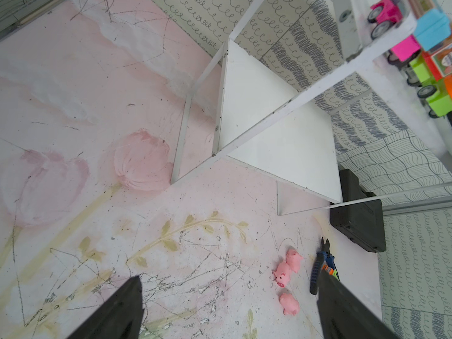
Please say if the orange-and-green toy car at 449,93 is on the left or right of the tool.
Right
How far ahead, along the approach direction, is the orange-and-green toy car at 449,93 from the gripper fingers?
About 13.2 cm
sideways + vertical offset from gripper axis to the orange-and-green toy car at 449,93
Right 19.4 cm, then up 6.1 cm
